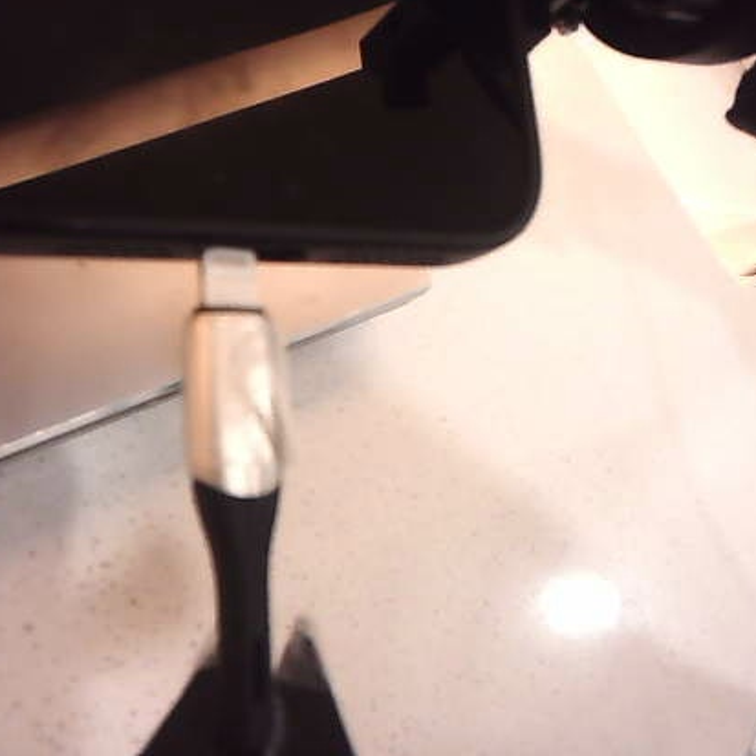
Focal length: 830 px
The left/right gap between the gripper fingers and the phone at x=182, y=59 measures 0.8cm left.
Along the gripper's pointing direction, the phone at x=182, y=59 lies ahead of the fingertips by 2.2cm.
